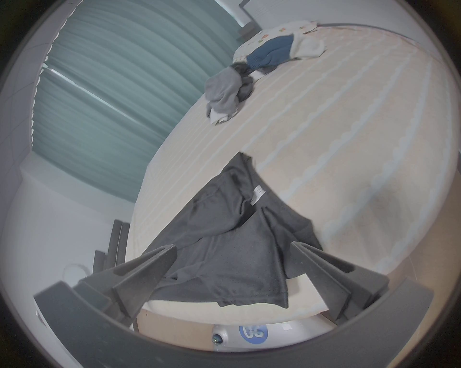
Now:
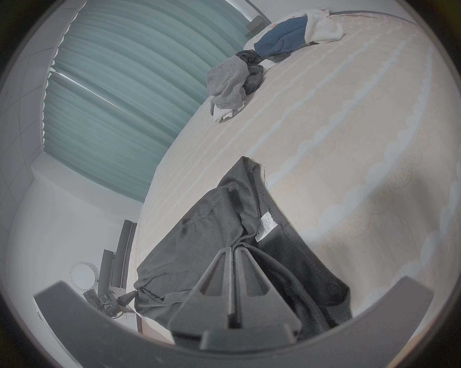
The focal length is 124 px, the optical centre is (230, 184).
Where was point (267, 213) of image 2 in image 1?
[258, 186]
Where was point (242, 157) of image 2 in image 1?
[238, 152]
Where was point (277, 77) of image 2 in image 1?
[264, 89]
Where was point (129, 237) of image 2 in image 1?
[120, 236]
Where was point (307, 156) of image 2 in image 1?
[282, 150]
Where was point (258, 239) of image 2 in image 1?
[252, 203]
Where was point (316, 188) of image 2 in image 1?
[287, 169]
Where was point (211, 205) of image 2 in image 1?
[218, 185]
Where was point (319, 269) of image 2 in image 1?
[291, 212]
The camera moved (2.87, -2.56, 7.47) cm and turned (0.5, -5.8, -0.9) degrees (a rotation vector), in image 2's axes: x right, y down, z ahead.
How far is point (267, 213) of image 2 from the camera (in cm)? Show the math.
Same point in image 1: (258, 186)
Lens distortion: small
With the camera's turn undone = (258, 186) rotated by (-0.5, 5.8, 0.9) degrees = (272, 188)
Shift in y = 188 - 213 = -25 px
Pixels from centre = 188 - 184 = 4 px
Depth = (focal length * move down - pixels from centre * move ahead) / shift = (124 * (-2.56) - 4 * 7.47) / (-25) = (-317.44 - 29.88) / (-25) = -347.32 / (-25) = 13.9 cm
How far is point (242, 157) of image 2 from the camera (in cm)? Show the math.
Same point in image 1: (238, 152)
Lens distortion: small
With the camera's turn undone = (238, 152) rotated by (-0.5, 5.8, 0.9) degrees = (251, 153)
Shift in x = 251 - 242 = 9 px, too small to triangulate
Depth by eye: about 18.4 cm
